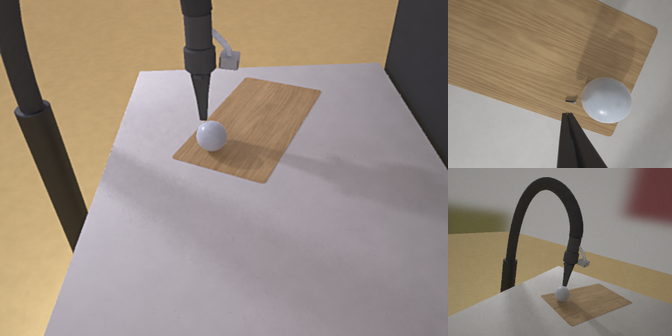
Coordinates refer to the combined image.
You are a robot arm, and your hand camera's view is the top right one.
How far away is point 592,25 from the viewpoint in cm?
15.7

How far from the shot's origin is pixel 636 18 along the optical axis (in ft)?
0.527

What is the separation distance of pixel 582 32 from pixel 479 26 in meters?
0.172

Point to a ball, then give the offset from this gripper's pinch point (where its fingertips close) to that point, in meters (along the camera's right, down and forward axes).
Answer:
(606,100), offset (0.044, -0.030, -0.024)

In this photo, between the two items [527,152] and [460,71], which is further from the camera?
[527,152]

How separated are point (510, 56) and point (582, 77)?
0.131m

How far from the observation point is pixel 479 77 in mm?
156

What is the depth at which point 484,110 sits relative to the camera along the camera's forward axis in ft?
0.536

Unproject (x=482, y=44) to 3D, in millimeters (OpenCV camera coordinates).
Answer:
(-131, -66, 151)

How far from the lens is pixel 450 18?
145 millimetres

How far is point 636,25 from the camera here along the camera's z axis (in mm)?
161

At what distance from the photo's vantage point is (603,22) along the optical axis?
0.157 meters

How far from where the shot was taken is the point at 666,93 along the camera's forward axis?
0.178m

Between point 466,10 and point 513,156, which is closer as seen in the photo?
point 466,10

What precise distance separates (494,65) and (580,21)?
0.546 ft

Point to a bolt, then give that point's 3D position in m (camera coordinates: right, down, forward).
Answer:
(571, 101), at (0.021, 0.032, 0.163)

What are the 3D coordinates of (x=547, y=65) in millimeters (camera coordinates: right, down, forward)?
(-23, -33, 160)

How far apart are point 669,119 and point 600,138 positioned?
148mm
